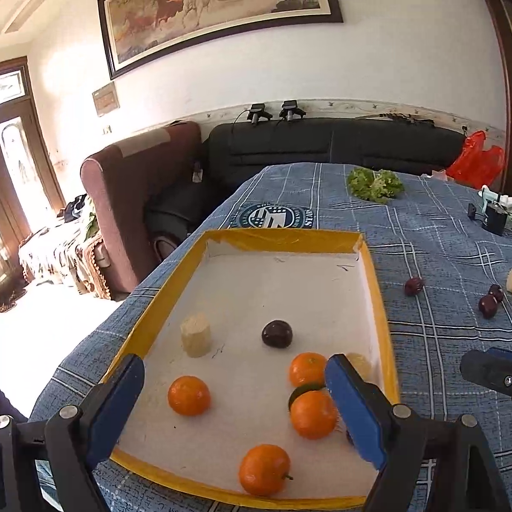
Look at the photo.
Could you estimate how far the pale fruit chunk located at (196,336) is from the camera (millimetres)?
237 mm.
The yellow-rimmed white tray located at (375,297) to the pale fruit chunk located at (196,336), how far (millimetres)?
approx 179 mm
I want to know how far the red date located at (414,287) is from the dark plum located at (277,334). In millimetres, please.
Estimated: 181 mm.
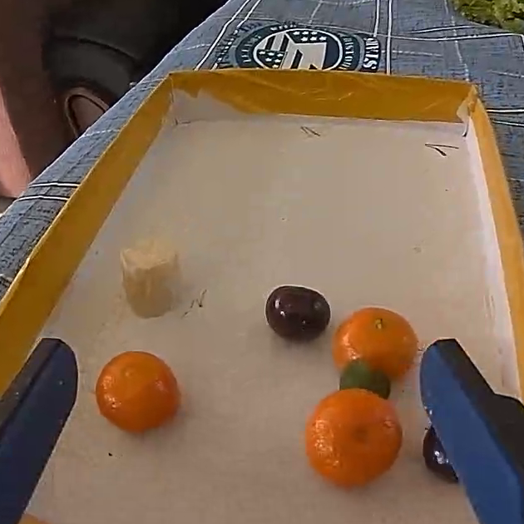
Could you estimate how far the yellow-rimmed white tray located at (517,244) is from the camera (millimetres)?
210 mm.
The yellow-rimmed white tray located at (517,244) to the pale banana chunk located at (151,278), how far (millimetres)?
approx 171 mm
